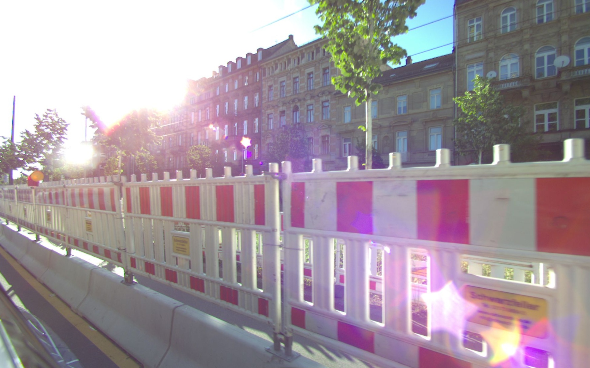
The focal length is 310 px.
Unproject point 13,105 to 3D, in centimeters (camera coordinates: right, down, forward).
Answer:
(-2518, -684, 2784)

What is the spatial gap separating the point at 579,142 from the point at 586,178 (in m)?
15.8

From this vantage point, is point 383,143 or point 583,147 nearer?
point 583,147

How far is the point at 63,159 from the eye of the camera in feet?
59.4

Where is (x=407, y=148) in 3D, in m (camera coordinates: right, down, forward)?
(10.93, -3.13, 28.68)

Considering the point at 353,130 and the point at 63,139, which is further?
the point at 353,130

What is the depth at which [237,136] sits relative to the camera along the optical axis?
149ft

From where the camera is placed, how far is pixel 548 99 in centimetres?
2218

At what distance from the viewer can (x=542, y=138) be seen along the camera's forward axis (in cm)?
1794

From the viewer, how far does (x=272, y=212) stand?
17110 mm

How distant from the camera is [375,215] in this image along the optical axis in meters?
14.3

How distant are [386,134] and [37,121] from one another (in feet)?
88.5

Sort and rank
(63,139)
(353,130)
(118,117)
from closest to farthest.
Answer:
1. (118,117)
2. (63,139)
3. (353,130)

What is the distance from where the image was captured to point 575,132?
2023cm

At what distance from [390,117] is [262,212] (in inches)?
722

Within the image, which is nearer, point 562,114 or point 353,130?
point 562,114

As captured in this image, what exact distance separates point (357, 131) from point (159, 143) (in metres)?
23.6

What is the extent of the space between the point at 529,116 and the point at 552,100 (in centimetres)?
168

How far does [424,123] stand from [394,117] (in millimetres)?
3004

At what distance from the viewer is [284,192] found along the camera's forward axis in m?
38.5

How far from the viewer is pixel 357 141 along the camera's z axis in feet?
106

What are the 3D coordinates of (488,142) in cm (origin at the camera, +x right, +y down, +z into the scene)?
(752, -149, 1162)

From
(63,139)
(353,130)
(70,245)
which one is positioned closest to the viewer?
(70,245)
